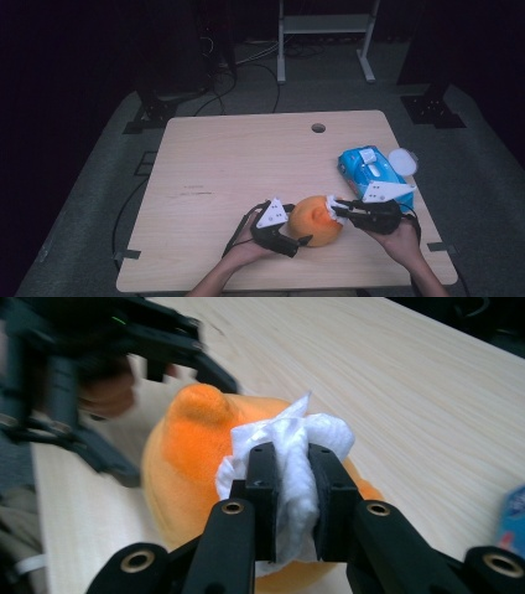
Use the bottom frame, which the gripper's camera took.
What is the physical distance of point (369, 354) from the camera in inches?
15.01

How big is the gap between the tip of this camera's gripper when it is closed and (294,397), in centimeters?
21.6

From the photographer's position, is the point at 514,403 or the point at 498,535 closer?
the point at 498,535

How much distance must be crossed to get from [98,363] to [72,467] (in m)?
0.125

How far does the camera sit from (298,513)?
3.01 inches

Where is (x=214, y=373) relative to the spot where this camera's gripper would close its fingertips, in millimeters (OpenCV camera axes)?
(-43, -58, 81)

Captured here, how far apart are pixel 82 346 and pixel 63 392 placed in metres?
0.037

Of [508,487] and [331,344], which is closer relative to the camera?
[508,487]

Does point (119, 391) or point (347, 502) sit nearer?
point (347, 502)

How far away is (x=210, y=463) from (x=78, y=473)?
0.196 meters

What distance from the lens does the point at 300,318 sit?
45.3 cm

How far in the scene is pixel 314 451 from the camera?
9.1cm

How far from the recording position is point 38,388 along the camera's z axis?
0.155 metres

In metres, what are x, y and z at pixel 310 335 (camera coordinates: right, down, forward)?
(0.074, -0.169, 0.414)

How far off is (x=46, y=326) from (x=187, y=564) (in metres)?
0.168

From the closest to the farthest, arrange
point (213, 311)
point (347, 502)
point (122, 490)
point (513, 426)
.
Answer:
point (347, 502) < point (122, 490) < point (513, 426) < point (213, 311)

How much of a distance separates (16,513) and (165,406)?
217 mm

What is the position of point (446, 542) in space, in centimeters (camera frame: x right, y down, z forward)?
(14.3, 7.6, 20.7)

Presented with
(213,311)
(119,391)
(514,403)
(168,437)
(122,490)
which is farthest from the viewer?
(213,311)

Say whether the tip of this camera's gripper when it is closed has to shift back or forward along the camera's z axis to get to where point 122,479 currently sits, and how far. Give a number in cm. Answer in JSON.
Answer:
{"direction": "forward", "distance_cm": 3.0}

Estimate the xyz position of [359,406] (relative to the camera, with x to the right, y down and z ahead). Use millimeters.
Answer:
(112, -45, 309)

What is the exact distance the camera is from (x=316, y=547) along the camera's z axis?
7.9 cm

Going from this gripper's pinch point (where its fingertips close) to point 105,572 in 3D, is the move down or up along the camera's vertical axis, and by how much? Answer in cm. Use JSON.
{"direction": "down", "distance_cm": 1.7}

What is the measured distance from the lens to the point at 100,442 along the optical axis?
0.146 meters

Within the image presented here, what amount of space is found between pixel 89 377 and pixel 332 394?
0.809 feet

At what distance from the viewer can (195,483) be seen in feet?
0.389

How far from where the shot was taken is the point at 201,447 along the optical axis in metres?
0.114
